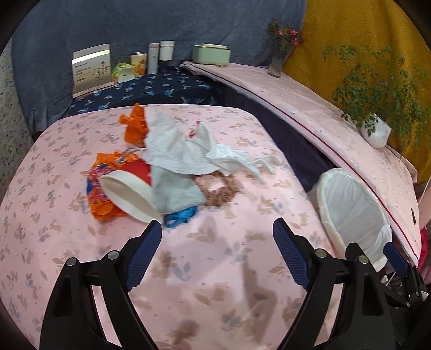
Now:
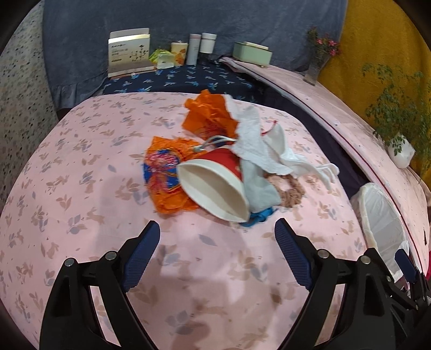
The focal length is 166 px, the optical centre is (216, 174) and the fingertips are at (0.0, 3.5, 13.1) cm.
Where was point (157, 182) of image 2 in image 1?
[97, 194]
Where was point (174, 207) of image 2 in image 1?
[105, 213]
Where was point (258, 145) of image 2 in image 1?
[166, 149]
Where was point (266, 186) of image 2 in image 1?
[190, 187]
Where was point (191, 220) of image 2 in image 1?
[122, 224]
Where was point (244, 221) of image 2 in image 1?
[162, 223]
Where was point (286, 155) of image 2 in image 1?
[213, 153]
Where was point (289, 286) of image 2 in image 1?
[217, 287]
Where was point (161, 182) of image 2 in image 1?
[100, 193]
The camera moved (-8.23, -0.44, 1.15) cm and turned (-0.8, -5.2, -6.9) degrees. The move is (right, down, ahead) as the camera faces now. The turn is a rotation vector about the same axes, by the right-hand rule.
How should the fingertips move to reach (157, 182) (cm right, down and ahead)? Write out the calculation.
In image 1: (97, 194)
Lens distortion: too large to triangulate
Depth by eye ≈ 18.9 cm
Right of the camera ≈ -6.9 cm
Down from the camera ≈ 1.0 cm
Offset = (right, down, depth) - fingertips = (-6.9, 1.0, 18.9) - (0.0, 3.5, 13.1) = (-6.9, -2.5, 5.8) cm
Between the fingers? no
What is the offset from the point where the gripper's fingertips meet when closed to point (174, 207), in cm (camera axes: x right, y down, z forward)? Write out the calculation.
In image 1: (105, 213)
Lens distortion: too large to triangulate
Depth by eye ≈ 16.7 cm
Right of the camera = (x - centre x) * depth / focal length = (174 - 216) * 16.7 / 166 = -4.2 cm
Down from the camera = (y - centre y) * depth / focal length = (207 - 174) * 16.7 / 166 = 3.3 cm
Offset = (right, down, depth) - fingertips = (-4.2, 3.3, 16.7) - (0.0, 3.5, 13.1) = (-4.2, -0.2, 3.6) cm
Between the fingers? no
